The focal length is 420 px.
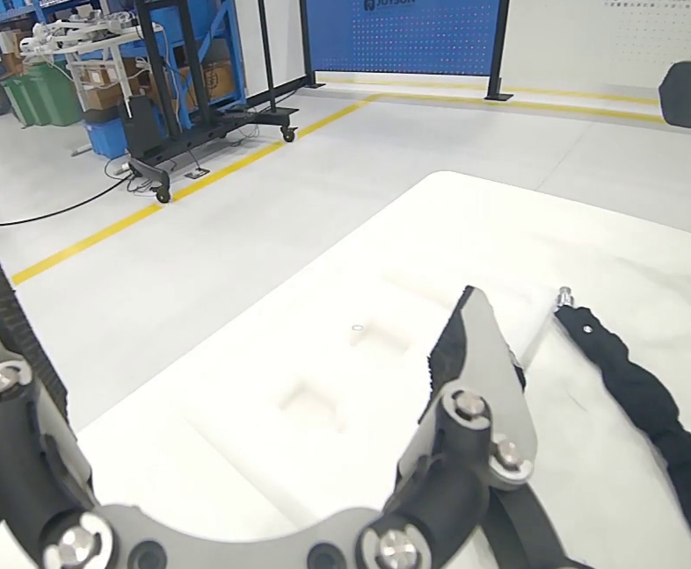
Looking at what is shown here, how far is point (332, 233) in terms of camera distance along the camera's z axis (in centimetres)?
174.5

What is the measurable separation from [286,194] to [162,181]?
62.7 centimetres

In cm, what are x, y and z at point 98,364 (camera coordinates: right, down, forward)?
(-75.5, 25.7, 118.2)

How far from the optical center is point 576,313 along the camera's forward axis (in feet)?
1.496

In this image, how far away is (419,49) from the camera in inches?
118.07

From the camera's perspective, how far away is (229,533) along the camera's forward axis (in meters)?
0.276

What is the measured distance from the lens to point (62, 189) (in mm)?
2217

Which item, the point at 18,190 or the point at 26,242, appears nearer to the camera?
the point at 26,242

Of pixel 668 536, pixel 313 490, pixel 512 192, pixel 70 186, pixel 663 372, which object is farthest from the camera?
pixel 70 186

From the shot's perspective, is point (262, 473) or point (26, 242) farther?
point (26, 242)

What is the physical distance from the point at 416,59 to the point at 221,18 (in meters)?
1.383

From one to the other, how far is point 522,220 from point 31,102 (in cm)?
457.1

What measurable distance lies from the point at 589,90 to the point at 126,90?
2781mm

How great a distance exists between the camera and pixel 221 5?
261.9cm

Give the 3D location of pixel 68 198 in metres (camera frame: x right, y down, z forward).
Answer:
(-1.576, -0.500, 2.115)

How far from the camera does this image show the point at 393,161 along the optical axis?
225.7cm

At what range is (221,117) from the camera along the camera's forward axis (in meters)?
2.533

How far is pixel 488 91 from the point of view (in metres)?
2.921

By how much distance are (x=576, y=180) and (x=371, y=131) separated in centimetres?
112.9

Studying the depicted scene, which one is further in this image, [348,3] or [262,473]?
[348,3]

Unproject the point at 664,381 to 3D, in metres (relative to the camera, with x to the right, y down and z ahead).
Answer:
(0.268, 0.082, 0.416)

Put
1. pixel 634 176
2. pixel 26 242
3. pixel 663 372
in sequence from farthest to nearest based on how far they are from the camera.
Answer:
1. pixel 634 176
2. pixel 26 242
3. pixel 663 372

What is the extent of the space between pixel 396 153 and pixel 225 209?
0.989 meters
